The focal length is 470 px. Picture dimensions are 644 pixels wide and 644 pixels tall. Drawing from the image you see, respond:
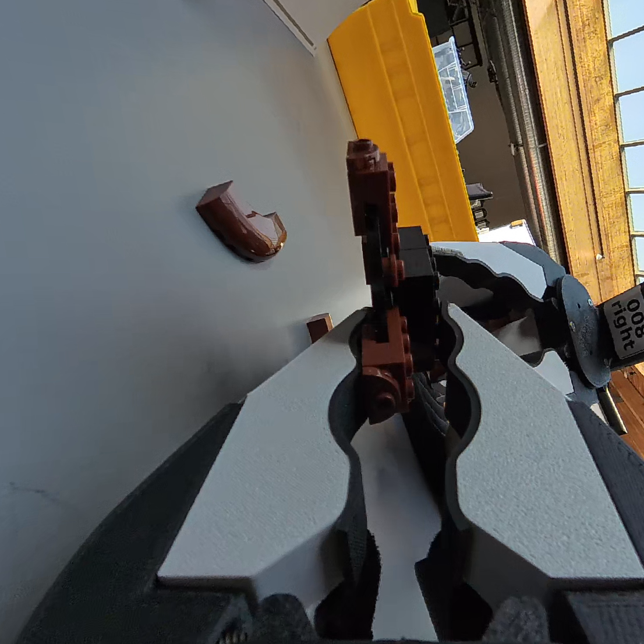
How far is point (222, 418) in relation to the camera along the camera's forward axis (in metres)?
0.096

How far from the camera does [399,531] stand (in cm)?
27.8

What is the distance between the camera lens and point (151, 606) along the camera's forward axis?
0.210 ft

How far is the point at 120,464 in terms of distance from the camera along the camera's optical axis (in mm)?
108

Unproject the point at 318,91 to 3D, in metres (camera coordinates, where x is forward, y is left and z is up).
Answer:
(0.416, -0.003, 0.191)

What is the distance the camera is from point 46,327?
10.4 centimetres

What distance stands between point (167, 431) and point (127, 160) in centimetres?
7.5

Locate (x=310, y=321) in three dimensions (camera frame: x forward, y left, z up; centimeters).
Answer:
(23.2, 0.3, -0.1)

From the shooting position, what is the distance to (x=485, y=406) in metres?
0.088

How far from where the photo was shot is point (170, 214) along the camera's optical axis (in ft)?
0.510

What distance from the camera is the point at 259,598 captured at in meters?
0.064

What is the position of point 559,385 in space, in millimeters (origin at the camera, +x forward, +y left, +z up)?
(228, -128, -34)

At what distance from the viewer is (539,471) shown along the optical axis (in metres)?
0.072
